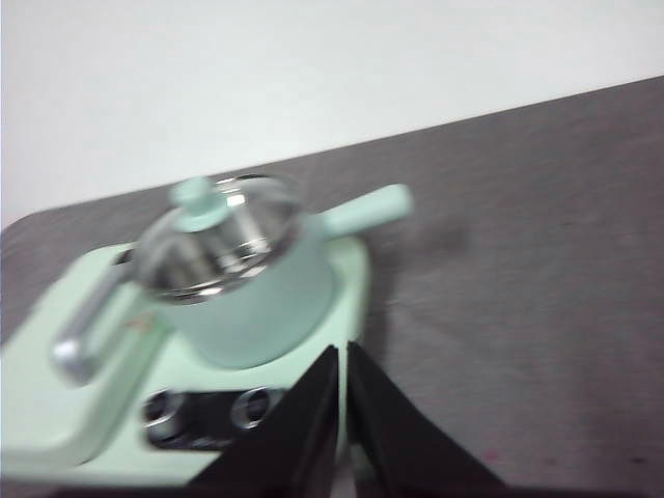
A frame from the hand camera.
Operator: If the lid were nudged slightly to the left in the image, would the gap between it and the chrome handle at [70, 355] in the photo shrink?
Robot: yes
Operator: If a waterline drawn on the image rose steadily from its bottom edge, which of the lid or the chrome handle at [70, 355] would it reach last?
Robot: the lid
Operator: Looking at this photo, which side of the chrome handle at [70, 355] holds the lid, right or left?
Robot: right
